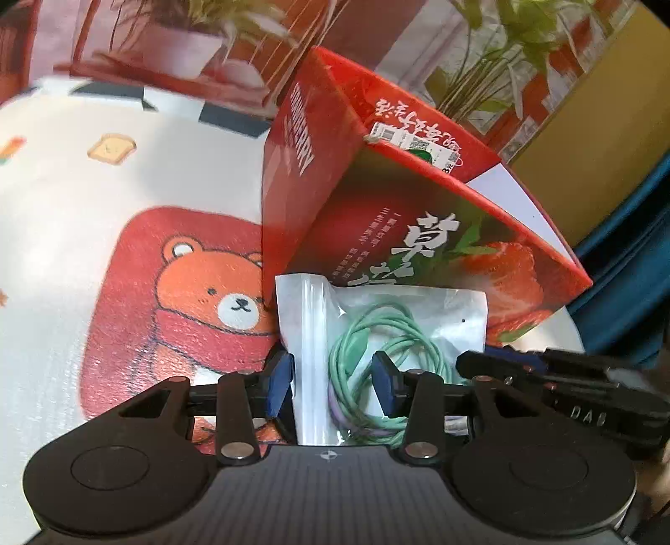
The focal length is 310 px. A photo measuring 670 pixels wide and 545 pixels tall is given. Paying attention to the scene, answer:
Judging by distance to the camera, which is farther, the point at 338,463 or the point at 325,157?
the point at 325,157

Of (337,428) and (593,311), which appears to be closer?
(337,428)

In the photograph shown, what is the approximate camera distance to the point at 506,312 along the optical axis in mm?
239

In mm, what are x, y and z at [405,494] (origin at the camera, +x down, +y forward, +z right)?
(39, 45, 14)

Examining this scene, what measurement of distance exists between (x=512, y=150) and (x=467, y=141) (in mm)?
342

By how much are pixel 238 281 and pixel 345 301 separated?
0.235 feet

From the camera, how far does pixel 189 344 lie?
15.5 centimetres

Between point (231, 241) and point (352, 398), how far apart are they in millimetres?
136

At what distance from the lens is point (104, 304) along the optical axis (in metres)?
0.140

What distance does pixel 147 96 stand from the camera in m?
0.284

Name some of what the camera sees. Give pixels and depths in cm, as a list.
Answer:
- cloth (76,209): 15.9 cm

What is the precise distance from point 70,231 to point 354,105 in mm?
291

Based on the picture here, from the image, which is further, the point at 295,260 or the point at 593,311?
the point at 593,311

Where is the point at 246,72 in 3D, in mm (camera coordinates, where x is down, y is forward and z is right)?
(-341, 416, -135)

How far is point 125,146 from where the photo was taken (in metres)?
0.216

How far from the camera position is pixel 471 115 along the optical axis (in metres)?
0.502

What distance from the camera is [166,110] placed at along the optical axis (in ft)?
0.920

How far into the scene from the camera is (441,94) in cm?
47.4
